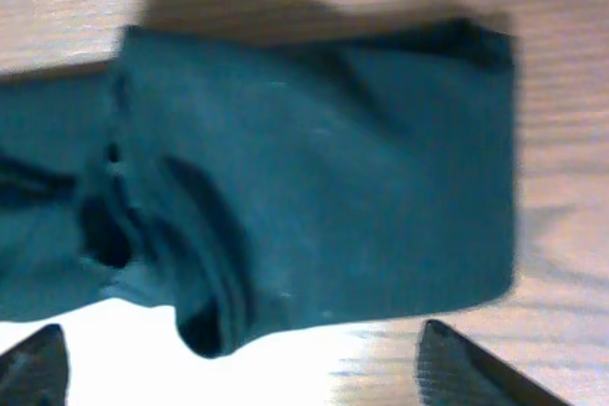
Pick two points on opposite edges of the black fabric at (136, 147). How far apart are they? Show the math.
True size ≈ 10.9 cm
Edge pixels: (127, 30), (150, 305)
Size in the image = √((150 − 127)² + (305 − 30)²) = 276 px
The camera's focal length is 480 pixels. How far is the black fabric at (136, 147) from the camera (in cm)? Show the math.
Distance from the camera = focal length × true size / size in the image = 480 × 10.9 / 276 = 19.0 cm
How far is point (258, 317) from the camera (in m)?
0.213
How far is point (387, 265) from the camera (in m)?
0.201
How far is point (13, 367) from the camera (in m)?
0.075
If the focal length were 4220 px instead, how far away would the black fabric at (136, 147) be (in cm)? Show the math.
Distance from the camera = focal length × true size / size in the image = 4220 × 10.9 / 276 = 166.7 cm
